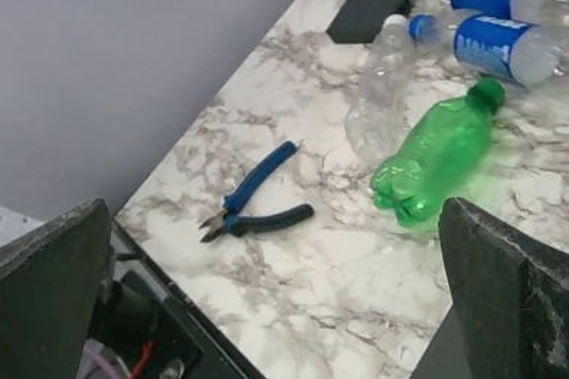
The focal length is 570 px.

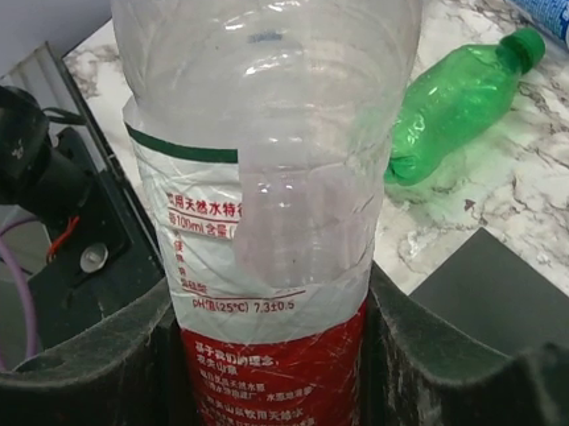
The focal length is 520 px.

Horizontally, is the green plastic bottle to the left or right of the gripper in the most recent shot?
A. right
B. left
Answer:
A. right
